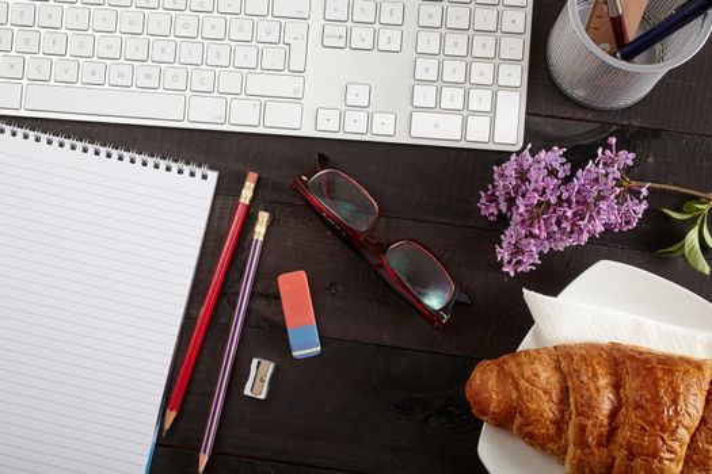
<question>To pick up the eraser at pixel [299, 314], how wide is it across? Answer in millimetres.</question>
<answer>20 millimetres</answer>
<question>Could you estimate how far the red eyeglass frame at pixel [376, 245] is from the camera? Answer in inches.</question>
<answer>27.3 inches</answer>
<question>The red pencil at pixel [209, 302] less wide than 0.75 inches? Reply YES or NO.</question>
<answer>YES</answer>
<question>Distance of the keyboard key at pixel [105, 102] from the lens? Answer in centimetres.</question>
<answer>69.6 centimetres</answer>
